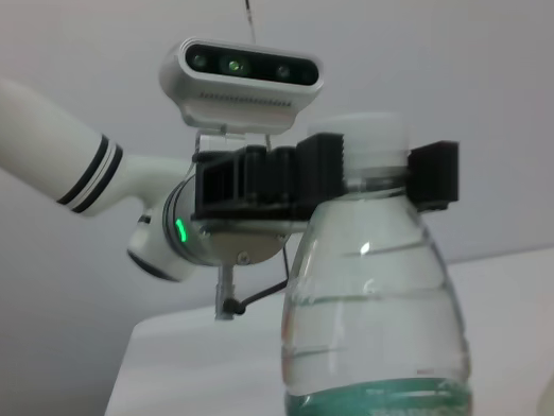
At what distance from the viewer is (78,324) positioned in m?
0.81

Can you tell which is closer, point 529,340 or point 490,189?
point 529,340

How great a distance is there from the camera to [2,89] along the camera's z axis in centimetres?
40.9

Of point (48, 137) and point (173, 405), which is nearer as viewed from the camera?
point (48, 137)

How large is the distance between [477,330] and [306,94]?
1.241 feet

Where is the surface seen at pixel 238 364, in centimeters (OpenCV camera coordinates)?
(-3.8, 15.3, 62.7)

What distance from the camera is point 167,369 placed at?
25.16 inches

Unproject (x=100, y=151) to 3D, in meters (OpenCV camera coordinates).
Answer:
(-0.123, -0.039, 0.447)

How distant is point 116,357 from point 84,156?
1.476 feet

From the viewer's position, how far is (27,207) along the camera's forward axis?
0.78 metres

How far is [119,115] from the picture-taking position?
779 mm

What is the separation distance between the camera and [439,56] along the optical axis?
2.611ft

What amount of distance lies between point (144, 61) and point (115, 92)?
0.172 ft

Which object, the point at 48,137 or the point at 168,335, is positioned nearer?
the point at 48,137

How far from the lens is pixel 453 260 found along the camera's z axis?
0.85 meters

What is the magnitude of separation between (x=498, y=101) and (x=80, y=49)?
51.3cm

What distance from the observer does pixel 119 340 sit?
2.678 ft
